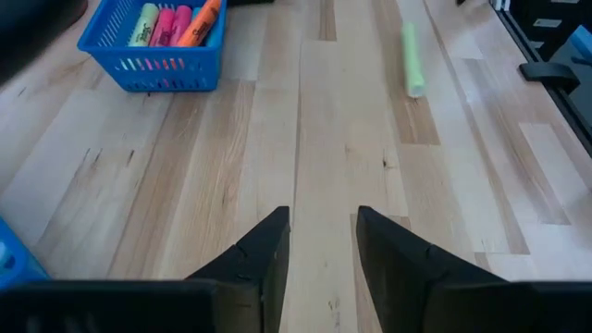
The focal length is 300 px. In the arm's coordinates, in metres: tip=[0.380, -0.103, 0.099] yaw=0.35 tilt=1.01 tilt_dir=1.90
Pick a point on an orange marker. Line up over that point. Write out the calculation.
Orange marker: at (200, 26)
Going straight down, the gripper lands at: (311, 300)
Gap right in the picture ≈ -0.106 m
Gap up in the picture ≈ 0.243 m
Picture right, in the arm's axes = (cos(yaw), sin(yaw)) = (cos(0.35), sin(0.35)) = (0.939, 0.343)
Picture up, in the arm's axes = (-sin(yaw), cos(yaw)) = (-0.343, 0.939)
Move = gap right · picture right + gap up · picture up = -0.106 · (0.939, 0.343) + 0.243 · (-0.343, 0.939) = (-0.183, 0.192) m
New position = tip + move = (0.380, -0.103) + (-0.183, 0.192) = (0.197, 0.089) m
Length of the move = √((-0.183)² + 0.192²) = 0.265 m
Lined up already (within 0.02 m)? 0.265 ≥ 0.02, so no
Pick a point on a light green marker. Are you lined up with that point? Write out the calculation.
Light green marker: at (413, 77)
Going straight down, the gripper lands at: (311, 300)
Gap right in the picture ≈ 0.115 m
Gap up in the picture ≈ 0.219 m
Picture right, in the arm's axes = (cos(yaw), sin(yaw)) = (cos(0.35), sin(0.35)) = (0.939, 0.343)
Picture up, in the arm's axes = (-sin(yaw), cos(yaw)) = (-0.343, 0.939)
Move = gap right · picture right + gap up · picture up = 0.115 · (0.939, 0.343) + 0.219 · (-0.343, 0.939) = (0.033, 0.245) m
New position = tip + move = (0.380, -0.103) + (0.033, 0.245) = (0.413, 0.142) m
Length of the move = √(0.033² + 0.245²) = 0.247 m
Lined up (within 0.02 m)? 0.247 ≥ 0.02, so no
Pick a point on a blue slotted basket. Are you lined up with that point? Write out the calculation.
Blue slotted basket: at (146, 68)
Going straight down, the gripper lands at: (311, 300)
Gap right in the picture ≈ -0.141 m
Gap up in the picture ≈ 0.177 m
Picture right, in the arm's axes = (cos(yaw), sin(yaw)) = (cos(0.35), sin(0.35)) = (0.939, 0.343)
Picture up, in the arm's axes = (-sin(yaw), cos(yaw)) = (-0.343, 0.939)
Move = gap right · picture right + gap up · picture up = -0.141 · (0.939, 0.343) + 0.177 · (-0.343, 0.939) = (-0.193, 0.118) m
New position = tip + move = (0.380, -0.103) + (-0.193, 0.118) = (0.187, 0.015) m
Length of the move = √((-0.193)² + 0.118²) = 0.226 m
Lined up (within 0.02 m)? 0.226 ≥ 0.02, so no
